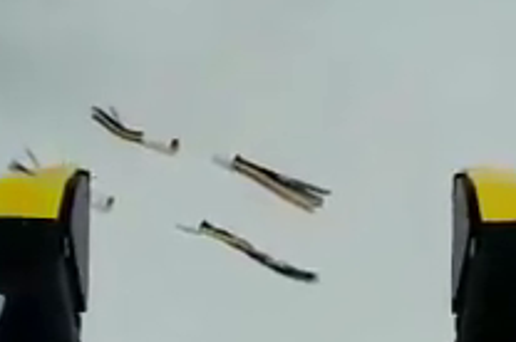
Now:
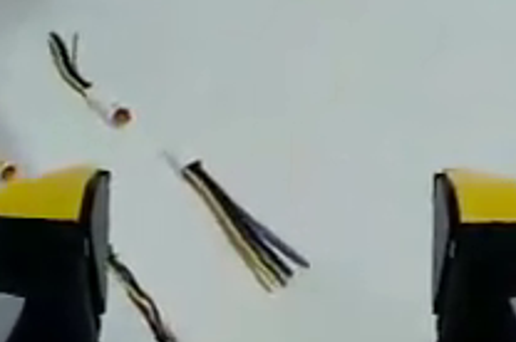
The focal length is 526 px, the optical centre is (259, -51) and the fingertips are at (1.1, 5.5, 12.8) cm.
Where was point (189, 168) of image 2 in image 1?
[235, 161]
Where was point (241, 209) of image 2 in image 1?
[280, 176]
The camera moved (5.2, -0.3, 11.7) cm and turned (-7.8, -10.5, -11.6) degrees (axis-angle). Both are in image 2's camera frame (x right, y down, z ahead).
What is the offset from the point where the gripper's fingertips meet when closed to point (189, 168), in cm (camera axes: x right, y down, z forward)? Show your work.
In image 1: (235, 161)
Lens distortion: significant, but it mostly cancels in the depth
Corrected for the turn = (235, 161) rotated by (7.8, 10.5, 11.6) degrees = (297, 83)
Disparity in x = 297 − 189 = 108 px
Pixels from centre = 297 − 259 = 38 px
Depth = (focal length × move right − pixels from centre × move ahead) ÷ disparity = (526 × 5.2 − 38 × 11.7) ÷ 108 = (2735.2 − 444.6) ÷ 108 = 2290.6 ÷ 108 = 21.2 cm
Right of the camera ≈ -3.0 cm
Down from the camera ≈ 9.5 cm
From the fingertips = (right, down, depth) − fingertips = (-3.0, 9.5, 21.2) − (1.1, 5.5, 12.8) = (-4.1, 4.0, 8.4) cm
If I closed now, would that point be between the fingertips? no
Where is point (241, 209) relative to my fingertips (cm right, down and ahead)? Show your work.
In image 1: (280, 176)
Lens distortion: significant, but it mostly cancels in the depth
Corrected for the turn = (280, 176) rotated by (7.8, 10.5, 11.6) degrees = (336, 108)
Disparity in y = 108 − 209 = -101 px
Pixels from centre = 108 − (-51) = 159 px
Depth = (focal length × move down − pixels from centre × move ahead) ÷ disparity = (526 × (-0.3) − 159 × 11.7) ÷ (-101) = (-157.8 − 1860.3) ÷ (-101) = -2018.1 ÷ (-101) = 20.0 cm
Right of the camera ≈ -0.7 cm
Down from the camera ≈ 10.9 cm
From the fingertips = (right, down, depth) − fingertips = (-0.7, 10.9, 20.0) − (1.1, 5.5, 12.8) = (-1.8, 5.4, 7.2) cm
If I closed now, would that point be between the fingertips? no
